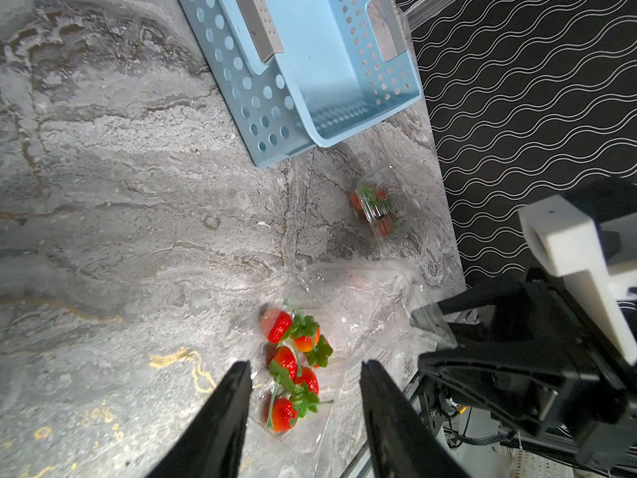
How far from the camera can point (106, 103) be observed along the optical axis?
16.4 cm

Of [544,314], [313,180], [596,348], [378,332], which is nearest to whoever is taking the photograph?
[596,348]

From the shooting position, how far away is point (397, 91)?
0.399 m

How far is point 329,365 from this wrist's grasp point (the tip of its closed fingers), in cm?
20.5

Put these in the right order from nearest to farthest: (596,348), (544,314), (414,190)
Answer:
(596,348), (544,314), (414,190)

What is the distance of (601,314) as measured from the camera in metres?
0.152

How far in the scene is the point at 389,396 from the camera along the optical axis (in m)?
0.080

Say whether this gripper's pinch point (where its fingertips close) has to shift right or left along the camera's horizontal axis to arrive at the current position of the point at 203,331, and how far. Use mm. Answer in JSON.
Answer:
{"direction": "left", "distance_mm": 80}

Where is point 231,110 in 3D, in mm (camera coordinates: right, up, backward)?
(-77, 106, -229)

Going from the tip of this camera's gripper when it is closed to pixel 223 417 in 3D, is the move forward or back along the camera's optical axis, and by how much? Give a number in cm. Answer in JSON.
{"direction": "back", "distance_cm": 2.7}

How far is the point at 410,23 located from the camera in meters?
0.745

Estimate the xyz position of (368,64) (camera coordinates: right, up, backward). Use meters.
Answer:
(0.076, 0.250, -0.401)

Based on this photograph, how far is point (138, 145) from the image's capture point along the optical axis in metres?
0.175

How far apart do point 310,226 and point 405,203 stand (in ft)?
0.884

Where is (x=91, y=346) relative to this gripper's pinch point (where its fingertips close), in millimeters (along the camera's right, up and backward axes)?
(-123, -10, -50)

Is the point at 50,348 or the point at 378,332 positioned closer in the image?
the point at 50,348

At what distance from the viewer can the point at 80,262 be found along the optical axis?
14.7cm

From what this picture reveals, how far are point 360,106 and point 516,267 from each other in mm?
545

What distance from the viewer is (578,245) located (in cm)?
13.4

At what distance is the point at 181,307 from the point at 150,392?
0.050 m

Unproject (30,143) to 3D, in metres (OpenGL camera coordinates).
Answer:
(-0.156, 0.048, -0.136)

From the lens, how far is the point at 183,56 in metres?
0.208

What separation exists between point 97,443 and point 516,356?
0.239 meters

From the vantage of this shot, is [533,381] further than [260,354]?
No

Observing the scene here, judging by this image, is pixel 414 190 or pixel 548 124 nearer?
pixel 414 190

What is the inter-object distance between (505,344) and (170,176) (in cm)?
24.5

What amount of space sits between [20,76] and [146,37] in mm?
85
